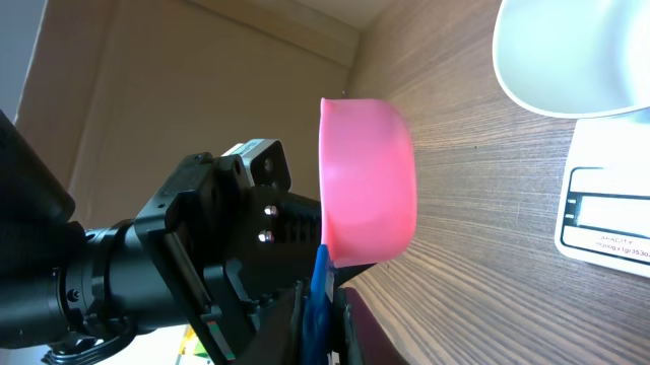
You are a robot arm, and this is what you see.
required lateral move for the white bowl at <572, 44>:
right
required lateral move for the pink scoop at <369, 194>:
right
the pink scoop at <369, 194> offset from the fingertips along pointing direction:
0.027 meters
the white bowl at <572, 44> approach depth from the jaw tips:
0.163 meters
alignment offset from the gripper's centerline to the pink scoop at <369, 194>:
right: 0.016 meters, then up: 0.022 meters
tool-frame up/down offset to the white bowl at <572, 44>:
up: 0.065 meters
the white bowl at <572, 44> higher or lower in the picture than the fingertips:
higher
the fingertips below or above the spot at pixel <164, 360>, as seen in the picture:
above
